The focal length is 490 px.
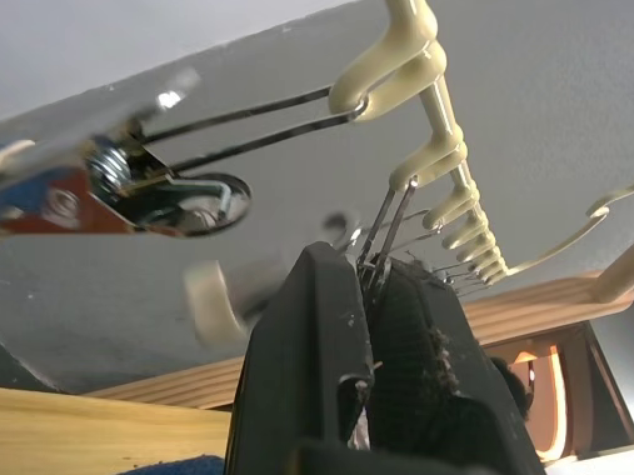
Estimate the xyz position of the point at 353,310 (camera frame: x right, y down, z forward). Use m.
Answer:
(0.005, 0.011, 0.072)

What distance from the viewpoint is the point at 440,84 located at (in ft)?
0.40

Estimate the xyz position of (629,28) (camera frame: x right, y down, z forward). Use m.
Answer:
(0.370, -0.248, 0.583)

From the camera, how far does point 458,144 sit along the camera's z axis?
0.14 metres

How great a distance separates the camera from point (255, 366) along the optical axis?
71 mm

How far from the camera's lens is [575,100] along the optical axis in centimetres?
60.3

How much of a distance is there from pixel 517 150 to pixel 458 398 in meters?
0.61

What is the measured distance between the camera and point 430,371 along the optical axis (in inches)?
2.66

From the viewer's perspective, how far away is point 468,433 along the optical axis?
0.06 meters

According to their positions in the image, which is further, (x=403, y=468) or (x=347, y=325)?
(x=347, y=325)

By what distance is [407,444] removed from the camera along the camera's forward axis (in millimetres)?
68

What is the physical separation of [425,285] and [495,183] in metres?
0.58

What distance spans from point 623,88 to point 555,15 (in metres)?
0.12

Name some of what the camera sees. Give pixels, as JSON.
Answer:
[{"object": "metal clip", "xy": [380, 230]}]

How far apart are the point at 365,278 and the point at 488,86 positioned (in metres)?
0.59

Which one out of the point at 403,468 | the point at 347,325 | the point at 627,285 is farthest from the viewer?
the point at 627,285

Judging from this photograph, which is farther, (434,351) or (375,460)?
(434,351)

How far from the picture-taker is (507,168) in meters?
0.62
